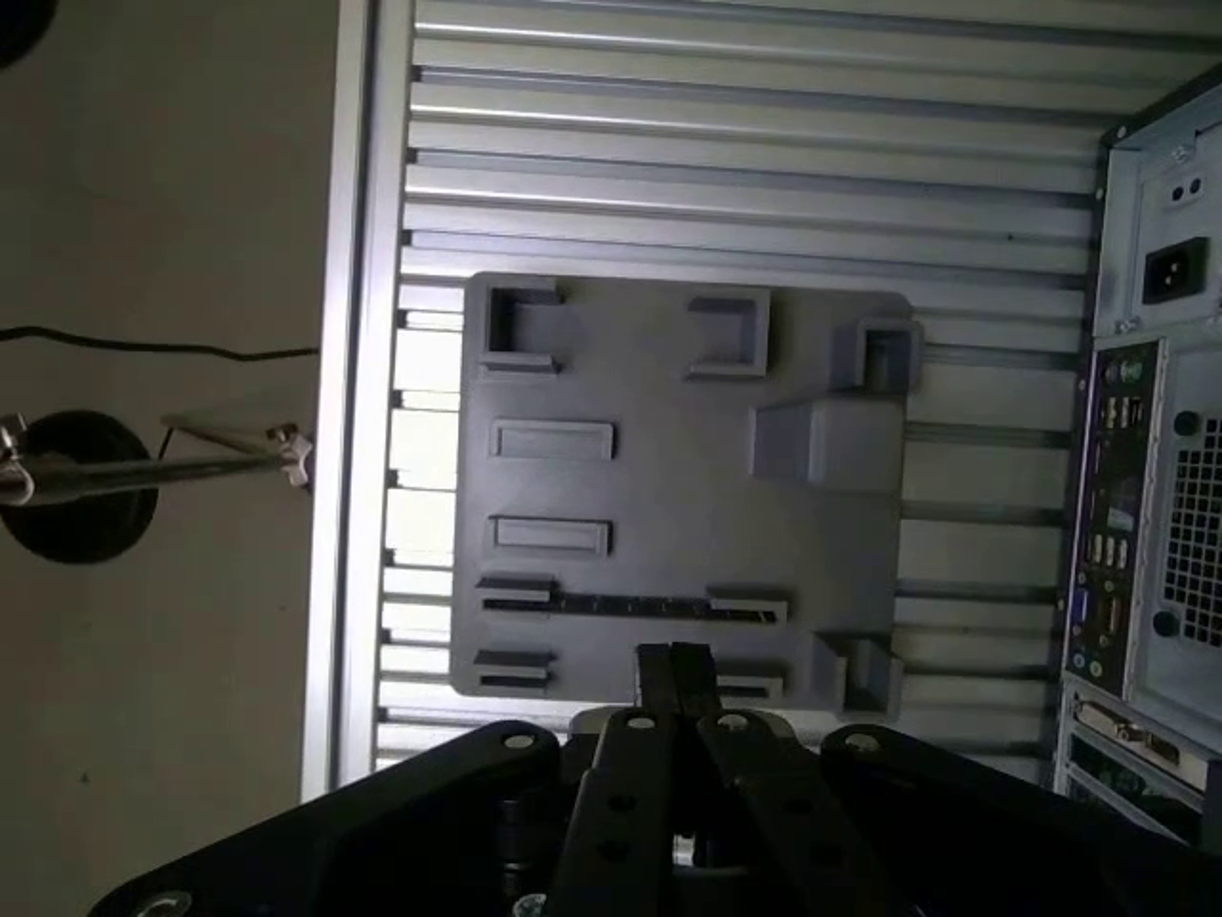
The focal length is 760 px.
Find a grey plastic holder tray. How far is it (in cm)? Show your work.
Pixel: (680, 449)
Opposite edges: (458, 483), (899, 506)
Apparent size = √((899 - 458)² + (506 - 483)²) = 442 px
Actual size ≈ 21.5 cm
Distance = focal length × actual size / apparent size = 760 × 21.5 / 442 = 37.0 cm
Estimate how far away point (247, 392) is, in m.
1.133
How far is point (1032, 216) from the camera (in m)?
0.367
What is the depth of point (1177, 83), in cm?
36.3
